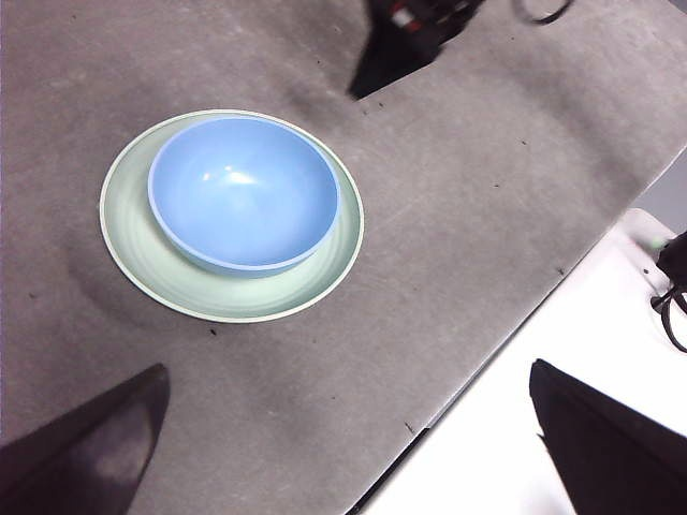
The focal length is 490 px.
Project the fingertip-to-plate at pixel <133, 251> vector onto the approach axis: how long is it?
232 mm
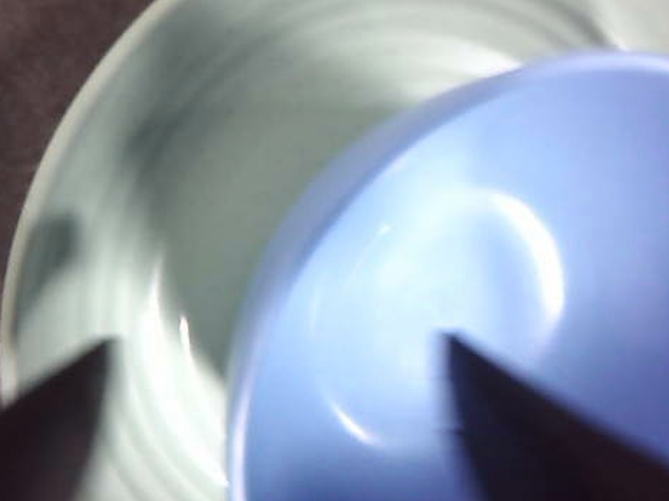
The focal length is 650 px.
Project the fingertip-to-bowl at pixel <501, 323> vector onto the approach axis: how long is it?
53 mm
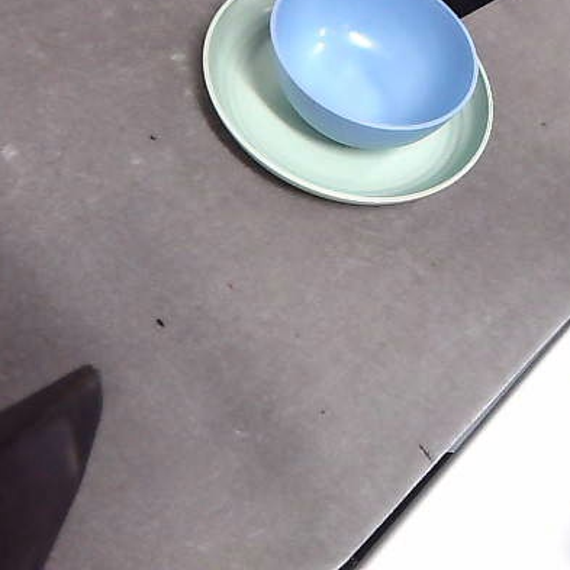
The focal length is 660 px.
Project the fingertip-to-bowl at pixel <373, 48> vector onto the approach axis: how long is it?
387 mm
